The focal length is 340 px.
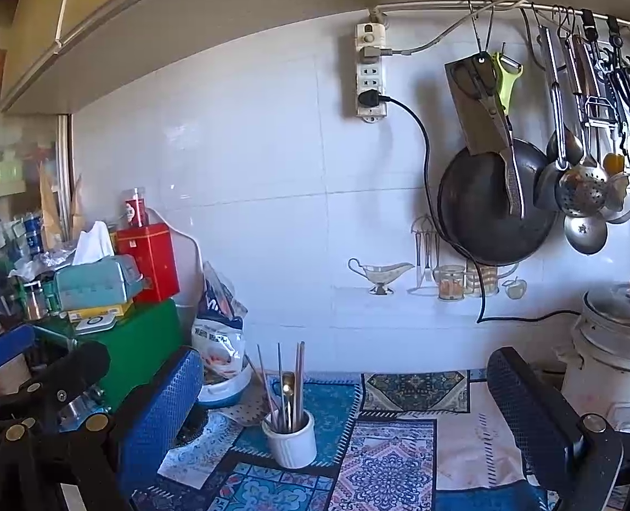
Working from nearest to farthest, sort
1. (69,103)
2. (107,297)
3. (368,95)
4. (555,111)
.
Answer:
(555,111) → (368,95) → (107,297) → (69,103)

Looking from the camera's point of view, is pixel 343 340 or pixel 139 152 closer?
pixel 343 340

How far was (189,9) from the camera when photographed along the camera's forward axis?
0.471 meters

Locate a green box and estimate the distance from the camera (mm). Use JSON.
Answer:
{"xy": [150, 349], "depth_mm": 708}

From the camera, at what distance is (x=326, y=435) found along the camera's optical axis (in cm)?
62.3

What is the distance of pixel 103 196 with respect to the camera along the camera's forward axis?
88.7 cm

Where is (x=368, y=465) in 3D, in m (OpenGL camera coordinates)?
(0.090, -0.383, -0.525)

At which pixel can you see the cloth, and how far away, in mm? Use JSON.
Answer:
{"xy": [386, 486], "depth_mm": 467}

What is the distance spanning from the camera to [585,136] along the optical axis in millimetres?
413

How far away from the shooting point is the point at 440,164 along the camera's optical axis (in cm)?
59.3

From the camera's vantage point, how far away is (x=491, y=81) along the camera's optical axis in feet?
1.485

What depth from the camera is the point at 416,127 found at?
23.27 inches

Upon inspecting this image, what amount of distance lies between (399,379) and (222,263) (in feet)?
1.618

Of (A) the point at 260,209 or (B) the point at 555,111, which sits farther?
(A) the point at 260,209

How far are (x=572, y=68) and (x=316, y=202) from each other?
572 millimetres

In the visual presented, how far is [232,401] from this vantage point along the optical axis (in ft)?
2.321

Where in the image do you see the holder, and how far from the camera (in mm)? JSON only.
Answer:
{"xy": [291, 441], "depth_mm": 515}

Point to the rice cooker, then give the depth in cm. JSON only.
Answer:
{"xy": [627, 349], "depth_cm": 34.4}

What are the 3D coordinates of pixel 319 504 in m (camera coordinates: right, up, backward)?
(-0.002, -0.409, -0.447)

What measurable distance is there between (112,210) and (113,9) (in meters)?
0.623

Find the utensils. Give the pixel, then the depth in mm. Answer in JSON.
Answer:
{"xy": [287, 393], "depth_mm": 595}

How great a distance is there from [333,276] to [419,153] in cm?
30.9
